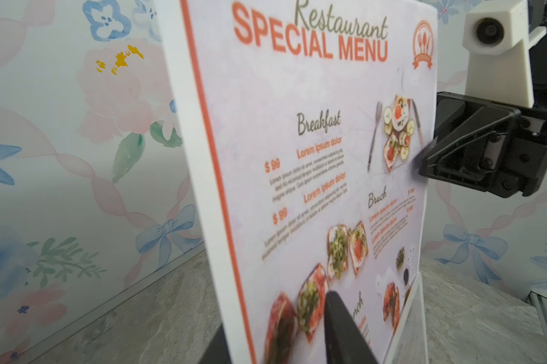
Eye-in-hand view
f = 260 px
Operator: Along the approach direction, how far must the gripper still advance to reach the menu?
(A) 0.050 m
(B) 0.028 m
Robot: (B)
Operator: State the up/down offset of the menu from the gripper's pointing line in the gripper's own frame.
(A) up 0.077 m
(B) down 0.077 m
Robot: (A)
